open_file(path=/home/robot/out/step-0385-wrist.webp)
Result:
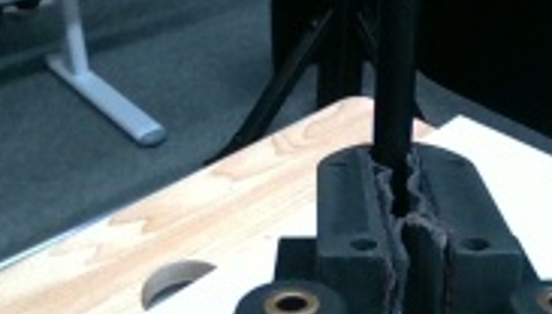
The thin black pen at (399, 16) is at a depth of 3.9 inches.
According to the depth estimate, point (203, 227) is 16.3 inches from the camera.
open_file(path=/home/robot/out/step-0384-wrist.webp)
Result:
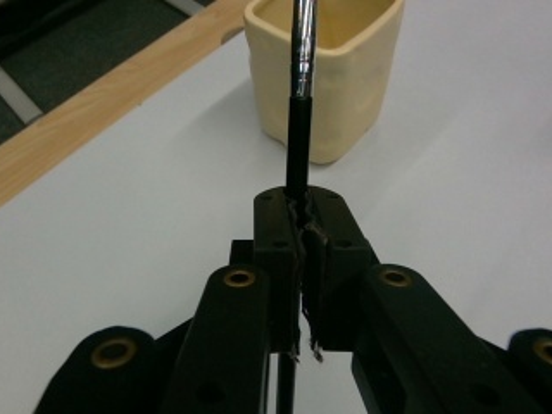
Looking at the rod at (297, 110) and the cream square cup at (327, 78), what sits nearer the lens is the rod.
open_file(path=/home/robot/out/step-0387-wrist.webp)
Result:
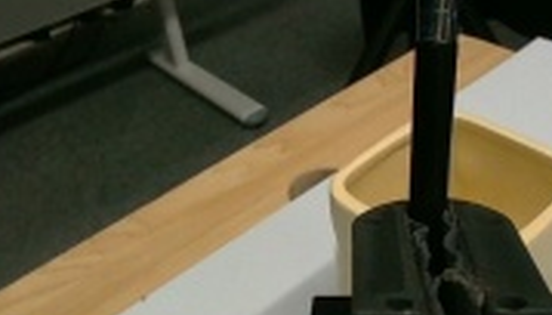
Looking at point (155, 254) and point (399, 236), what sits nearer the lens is point (399, 236).
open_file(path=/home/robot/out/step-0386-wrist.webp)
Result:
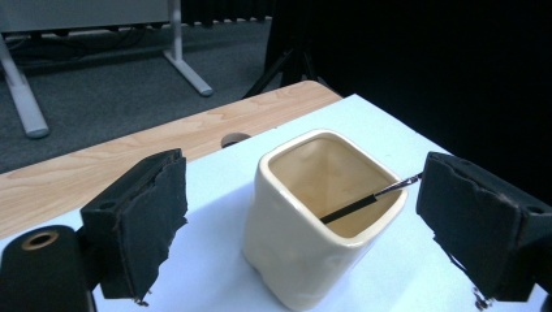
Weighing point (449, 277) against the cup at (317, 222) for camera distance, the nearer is the cup at (317, 222).
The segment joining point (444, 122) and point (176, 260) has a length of 32.7 inches.
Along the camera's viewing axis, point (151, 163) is 3.3 inches out.
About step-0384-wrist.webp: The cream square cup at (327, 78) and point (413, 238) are 5.1 inches apart.
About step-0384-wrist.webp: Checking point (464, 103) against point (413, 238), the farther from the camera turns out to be point (464, 103).
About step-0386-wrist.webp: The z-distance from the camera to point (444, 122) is 31.8 inches.
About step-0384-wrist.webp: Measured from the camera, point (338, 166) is 12.1 inches away.
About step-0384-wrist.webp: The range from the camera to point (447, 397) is 1.9 inches.
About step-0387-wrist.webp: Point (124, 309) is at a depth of 16.2 inches.
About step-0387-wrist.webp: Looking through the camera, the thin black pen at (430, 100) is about 4.1 inches away.
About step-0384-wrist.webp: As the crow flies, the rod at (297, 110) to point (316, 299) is 1.9 inches.
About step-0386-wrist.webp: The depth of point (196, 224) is 10.3 inches.
